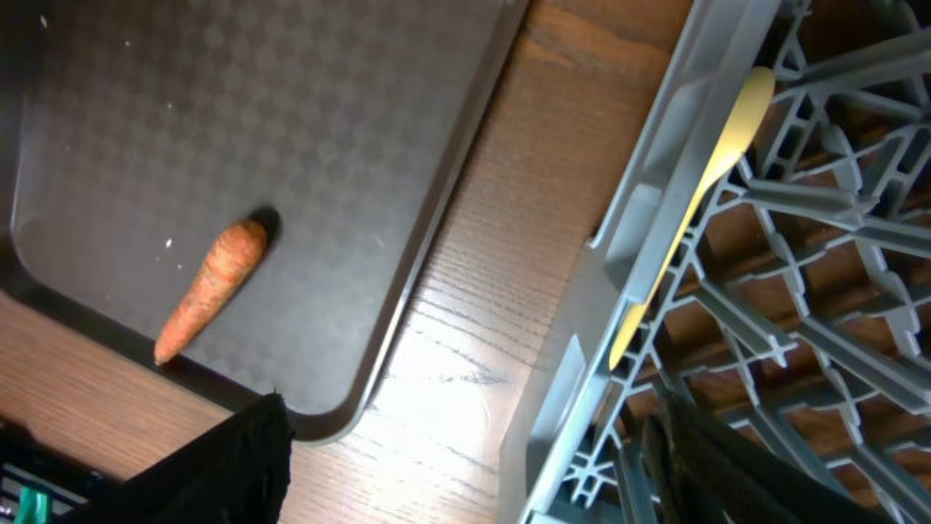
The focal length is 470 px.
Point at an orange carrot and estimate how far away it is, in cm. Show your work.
Pixel: (237, 249)
Endpoints: (193, 282), (222, 306)
Size in the image = √((222 - 193)² + (306 - 282)²) = 38 px
Physical size ≈ 2.2 cm
Depth = focal length × physical size / size in the image = 470 × 2.2 / 38 = 27.2 cm
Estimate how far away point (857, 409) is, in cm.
25.0
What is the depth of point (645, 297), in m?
0.164
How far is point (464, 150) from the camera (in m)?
0.258
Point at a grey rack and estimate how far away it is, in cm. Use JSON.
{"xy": [550, 486], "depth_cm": 18.6}
